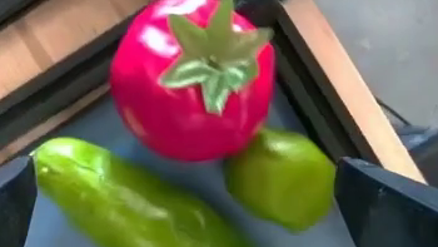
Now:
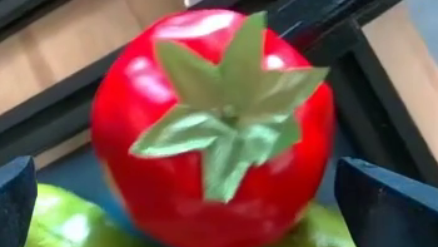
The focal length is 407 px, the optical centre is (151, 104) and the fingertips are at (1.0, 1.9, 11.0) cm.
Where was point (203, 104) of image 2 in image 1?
[197, 55]
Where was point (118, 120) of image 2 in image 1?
[136, 71]
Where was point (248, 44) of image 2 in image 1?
[223, 15]
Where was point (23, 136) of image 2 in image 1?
[28, 110]
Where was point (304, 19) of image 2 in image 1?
out of view
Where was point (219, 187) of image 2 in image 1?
[214, 105]
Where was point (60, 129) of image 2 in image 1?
[62, 99]
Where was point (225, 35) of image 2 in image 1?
[206, 10]
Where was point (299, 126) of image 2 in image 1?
[257, 66]
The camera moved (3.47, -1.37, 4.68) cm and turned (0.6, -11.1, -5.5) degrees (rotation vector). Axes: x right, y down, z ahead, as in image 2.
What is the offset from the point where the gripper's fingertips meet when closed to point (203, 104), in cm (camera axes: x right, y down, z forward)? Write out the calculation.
Same point in image 1: (197, 55)
Lens distortion: small
Corrected for the turn = (197, 55) rotated by (-0.6, 11.1, 5.5) degrees = (284, 66)
Parallax in x = 284 - 203 = 81 px
Pixels from centre = 284 - 151 = 133 px
Depth = (focal length * move right - pixels from centre * move ahead) / parallax = (407 * 3.47 - 133 * 4.68) / 81 = (1412.29 - 622.44) / 81 = 789.85 / 81 = 9.8 cm
Right of the camera = (x - centre x) * depth / focal length = (203 - 151) * 9.8 / 407 = 1.3 cm
Down from the camera = (y - centre y) * depth / focal length = (104 - 104) * 9.8 / 407 = 0.0 cm
From the fingertips = (right, down, depth) - fingertips = (1.3, 0.0, 9.8) - (1.0, 1.9, 11.0) = (0.3, -1.9, -1.2) cm
Would the fingertips close on that exact spot? no
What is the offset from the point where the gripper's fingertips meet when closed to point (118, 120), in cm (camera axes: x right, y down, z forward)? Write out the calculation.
Same point in image 1: (136, 71)
Lens distortion: small
Corrected for the turn = (136, 71) rotated by (-0.6, 11.1, 5.5) degrees = (218, 77)
Parallax in x = 218 - 118 = 100 px
Pixels from centre = 218 - 151 = 67 px
Depth = (focal length * move right - pixels from centre * move ahead) / parallax = (407 * 3.47 - 67 * 4.68) / 100 = (1412.29 - 313.56) / 100 = 1098.73 / 100 = 11.0 cm
Right of the camera = (x - centre x) * depth / focal length = (118 - 151) * 11.0 / 407 = -0.9 cm
Down from the camera = (y - centre y) * depth / focal length = (120 - 104) * 11.0 / 407 = 0.4 cm
From the fingertips = (right, down, depth) - fingertips = (-0.9, 0.4, 11.0) - (1.0, 1.9, 11.0) = (-1.9, -1.5, 0.0) cm
Would the fingertips close on that exact spot? maybe
